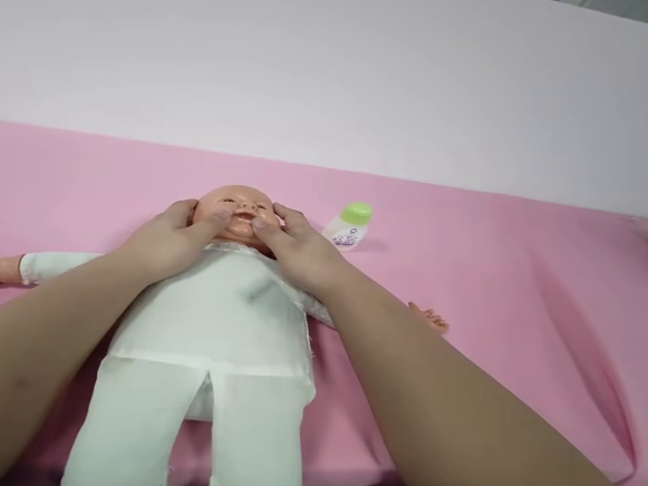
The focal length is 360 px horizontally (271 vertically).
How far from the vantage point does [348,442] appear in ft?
0.96

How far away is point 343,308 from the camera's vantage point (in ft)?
1.08

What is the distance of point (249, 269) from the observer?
336 millimetres

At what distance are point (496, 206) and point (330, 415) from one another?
0.86m

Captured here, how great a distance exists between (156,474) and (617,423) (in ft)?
1.43

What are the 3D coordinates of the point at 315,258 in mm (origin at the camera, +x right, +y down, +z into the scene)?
(-10, 19, 340)

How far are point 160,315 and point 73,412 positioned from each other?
0.335 ft

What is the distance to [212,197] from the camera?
1.319 ft

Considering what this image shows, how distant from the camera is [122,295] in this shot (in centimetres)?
26.1

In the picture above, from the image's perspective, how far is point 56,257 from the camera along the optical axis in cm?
29.5

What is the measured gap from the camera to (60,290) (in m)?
0.22

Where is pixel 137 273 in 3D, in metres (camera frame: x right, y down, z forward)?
(-0.153, 0.034, 0.267)

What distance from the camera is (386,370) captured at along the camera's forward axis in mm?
307

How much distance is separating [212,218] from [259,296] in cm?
10.9

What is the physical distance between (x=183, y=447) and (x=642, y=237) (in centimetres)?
122.5

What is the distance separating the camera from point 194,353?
243 mm

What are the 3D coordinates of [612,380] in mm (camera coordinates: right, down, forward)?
(287, 191, 481)

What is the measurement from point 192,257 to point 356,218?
27.2 cm
